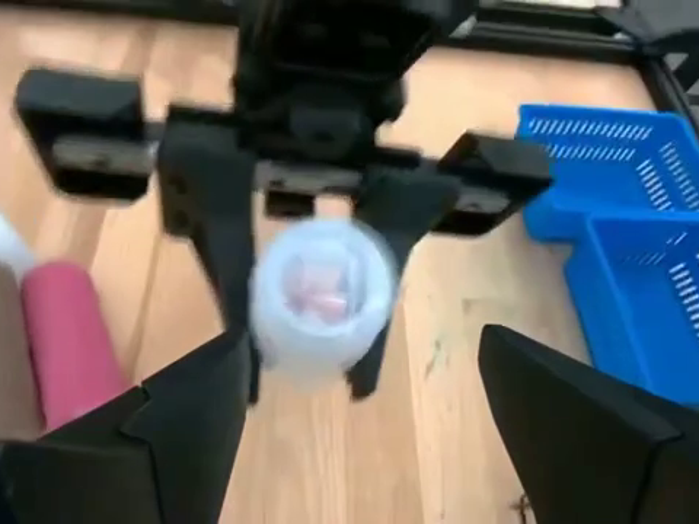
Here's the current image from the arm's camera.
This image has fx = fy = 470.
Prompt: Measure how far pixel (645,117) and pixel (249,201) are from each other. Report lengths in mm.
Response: roughly 423 mm

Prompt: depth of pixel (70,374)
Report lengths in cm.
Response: Its depth is about 26.3 cm.

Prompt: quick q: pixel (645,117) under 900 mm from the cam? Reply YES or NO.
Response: YES.

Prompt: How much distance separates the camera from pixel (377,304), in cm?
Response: Looks like 9.9 cm.

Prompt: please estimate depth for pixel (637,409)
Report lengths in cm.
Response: Pixel (637,409) sits about 6.8 cm away.

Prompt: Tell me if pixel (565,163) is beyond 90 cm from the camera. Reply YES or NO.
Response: NO.

